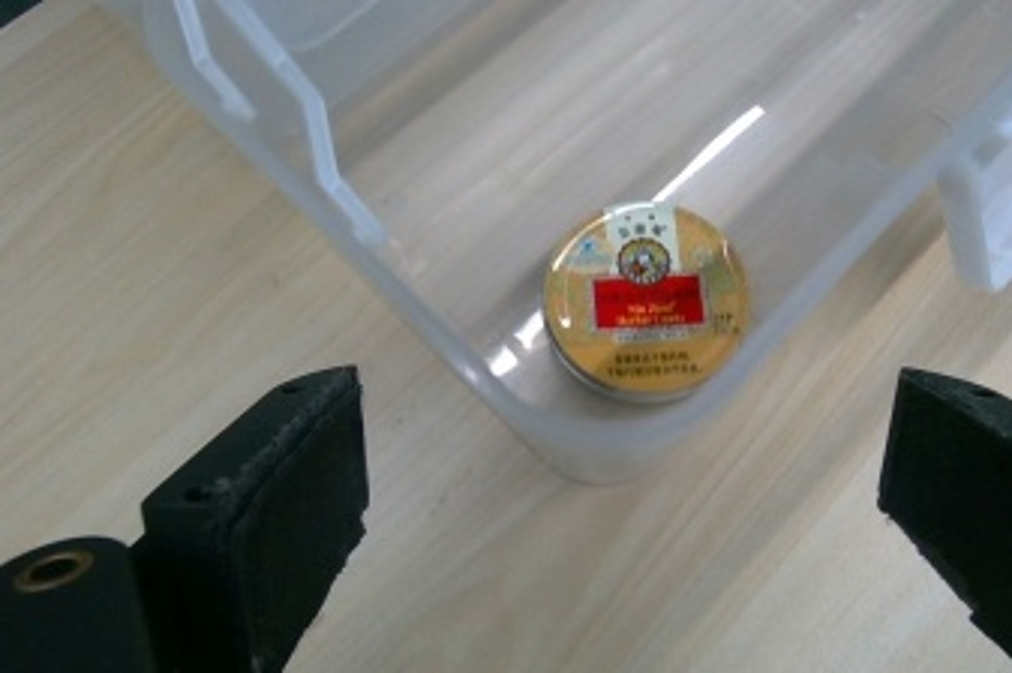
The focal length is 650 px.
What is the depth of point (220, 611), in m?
0.07
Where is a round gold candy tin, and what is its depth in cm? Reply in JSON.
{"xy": [644, 307], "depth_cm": 21.9}
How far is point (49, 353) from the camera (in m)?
0.25
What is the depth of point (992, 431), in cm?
7.8
